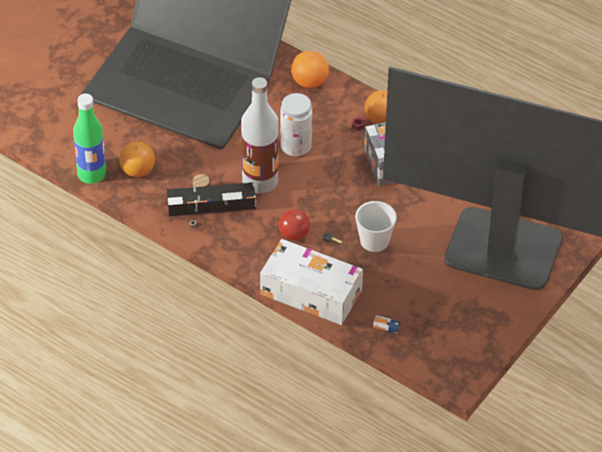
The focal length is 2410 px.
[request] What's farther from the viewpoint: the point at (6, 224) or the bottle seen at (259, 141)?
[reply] The point at (6, 224).
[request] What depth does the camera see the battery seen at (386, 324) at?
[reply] 4.86 m.
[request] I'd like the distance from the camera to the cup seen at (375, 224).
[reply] 5.04 m.
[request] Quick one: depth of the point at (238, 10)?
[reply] 5.31 m.
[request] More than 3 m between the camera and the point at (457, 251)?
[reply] Yep.
